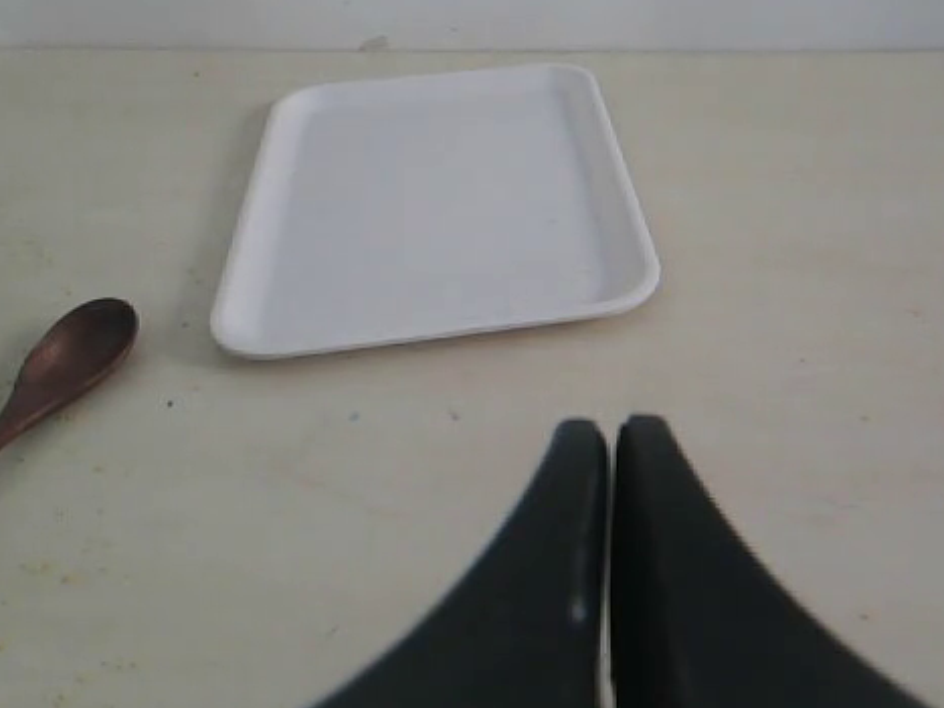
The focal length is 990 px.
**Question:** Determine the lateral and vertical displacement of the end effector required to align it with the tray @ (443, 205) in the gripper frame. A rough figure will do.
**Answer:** left 0.09 m / down 0.10 m

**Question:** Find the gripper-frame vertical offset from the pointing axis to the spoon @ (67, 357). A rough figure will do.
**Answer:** down 0.12 m

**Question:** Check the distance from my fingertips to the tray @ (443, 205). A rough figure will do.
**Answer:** 0.41 m

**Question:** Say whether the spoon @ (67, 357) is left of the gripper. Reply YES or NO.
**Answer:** YES

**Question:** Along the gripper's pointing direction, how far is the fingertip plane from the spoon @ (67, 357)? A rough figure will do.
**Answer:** 0.27 m

